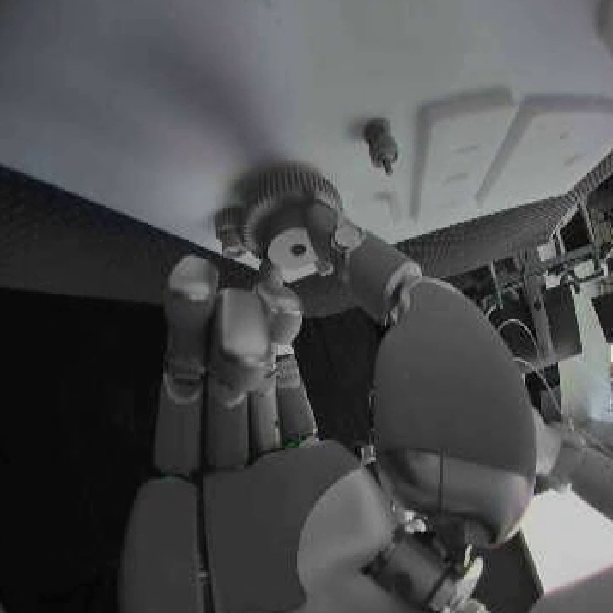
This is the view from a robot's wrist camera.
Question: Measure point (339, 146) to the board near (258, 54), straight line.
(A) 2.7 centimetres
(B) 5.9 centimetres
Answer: B

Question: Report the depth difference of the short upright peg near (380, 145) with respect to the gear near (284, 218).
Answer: -2.5 centimetres.

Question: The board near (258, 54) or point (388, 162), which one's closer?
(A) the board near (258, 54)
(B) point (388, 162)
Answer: A

